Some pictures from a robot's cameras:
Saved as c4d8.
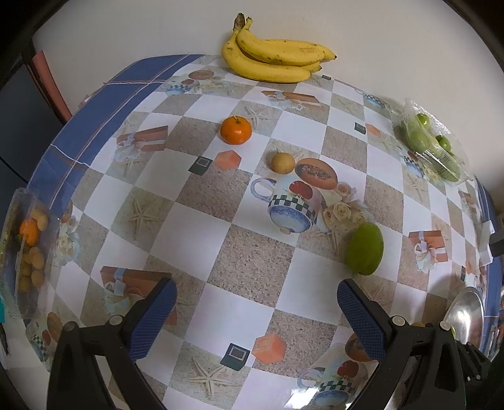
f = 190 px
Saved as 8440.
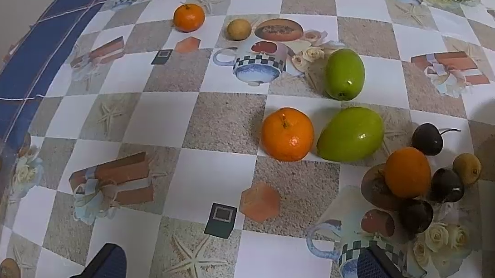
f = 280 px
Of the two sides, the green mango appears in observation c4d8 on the right.
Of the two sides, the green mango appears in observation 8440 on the right.
